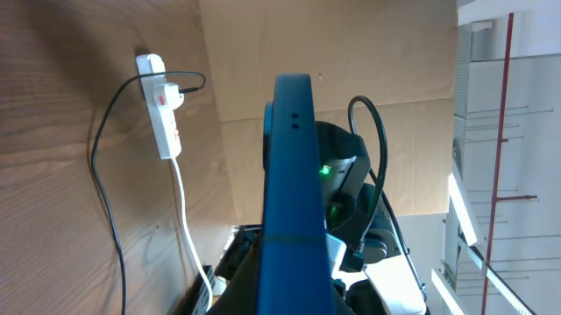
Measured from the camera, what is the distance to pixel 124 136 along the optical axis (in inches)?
18.60

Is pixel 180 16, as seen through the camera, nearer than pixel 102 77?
No

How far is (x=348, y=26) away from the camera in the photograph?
84.3 cm

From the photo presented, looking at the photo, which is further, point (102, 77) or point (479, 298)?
point (479, 298)

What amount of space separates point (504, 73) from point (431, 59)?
2456mm

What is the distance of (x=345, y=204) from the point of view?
0.892 feet

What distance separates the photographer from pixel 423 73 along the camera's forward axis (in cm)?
86.0

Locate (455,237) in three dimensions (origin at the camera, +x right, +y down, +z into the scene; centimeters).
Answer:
(206.6, 95.5, 338.2)

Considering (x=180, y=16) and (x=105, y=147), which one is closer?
(x=105, y=147)

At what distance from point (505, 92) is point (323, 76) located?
8.830ft

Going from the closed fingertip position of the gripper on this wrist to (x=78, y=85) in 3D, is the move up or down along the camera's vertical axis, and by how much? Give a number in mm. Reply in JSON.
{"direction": "up", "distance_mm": 133}

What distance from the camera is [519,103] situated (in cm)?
268.9

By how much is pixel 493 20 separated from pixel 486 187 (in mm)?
1645

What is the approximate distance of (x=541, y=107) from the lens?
8.772ft

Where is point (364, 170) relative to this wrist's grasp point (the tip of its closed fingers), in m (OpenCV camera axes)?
(0.073, -0.023, 0.158)

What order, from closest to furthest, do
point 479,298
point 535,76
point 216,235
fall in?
1. point 216,235
2. point 535,76
3. point 479,298

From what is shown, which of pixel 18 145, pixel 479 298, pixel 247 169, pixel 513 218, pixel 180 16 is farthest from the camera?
pixel 479 298

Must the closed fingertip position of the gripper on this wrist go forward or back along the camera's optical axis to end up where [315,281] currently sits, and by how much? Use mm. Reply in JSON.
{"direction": "back", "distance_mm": 40}

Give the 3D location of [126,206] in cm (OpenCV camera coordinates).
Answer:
(-25.5, 8.0, 46.2)

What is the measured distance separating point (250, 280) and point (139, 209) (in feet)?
1.629

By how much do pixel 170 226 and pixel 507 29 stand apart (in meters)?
3.214

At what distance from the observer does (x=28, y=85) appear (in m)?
0.313

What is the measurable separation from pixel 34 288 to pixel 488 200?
3.689 meters

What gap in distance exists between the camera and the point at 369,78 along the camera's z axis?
2.898ft

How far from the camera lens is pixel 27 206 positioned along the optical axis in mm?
301

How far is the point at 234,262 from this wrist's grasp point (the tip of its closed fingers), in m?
0.147

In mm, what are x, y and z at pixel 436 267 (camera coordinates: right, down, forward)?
(1940, 1379, 3555)
